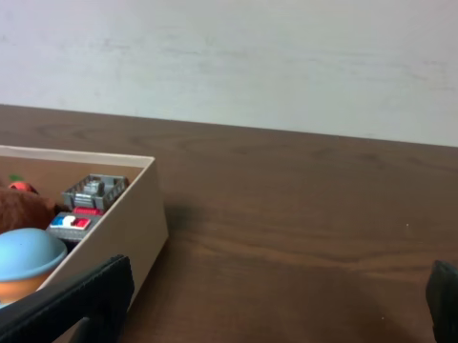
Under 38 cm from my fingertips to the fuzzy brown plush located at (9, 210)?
yes
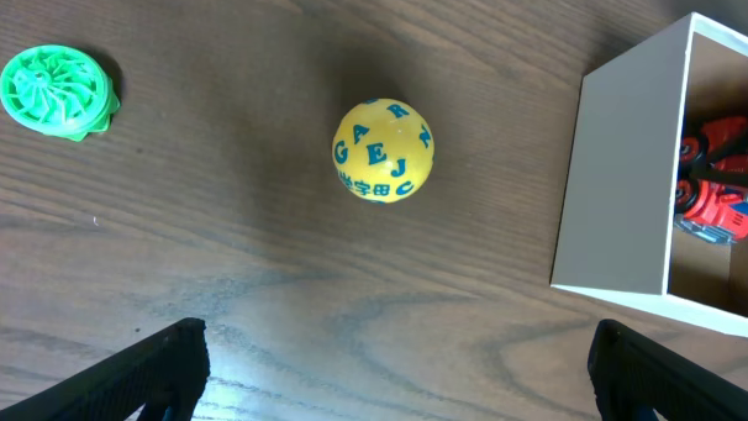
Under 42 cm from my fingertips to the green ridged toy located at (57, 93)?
yes
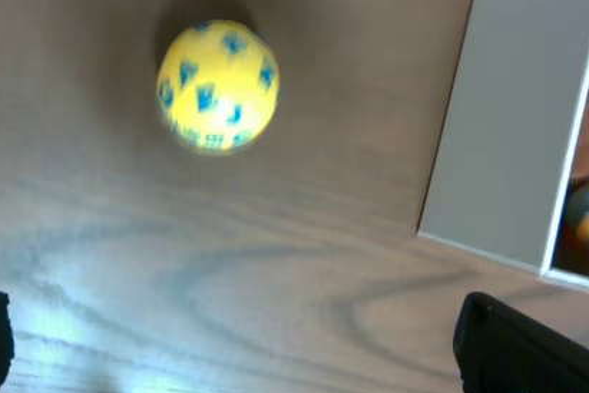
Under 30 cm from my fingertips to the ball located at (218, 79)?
yes
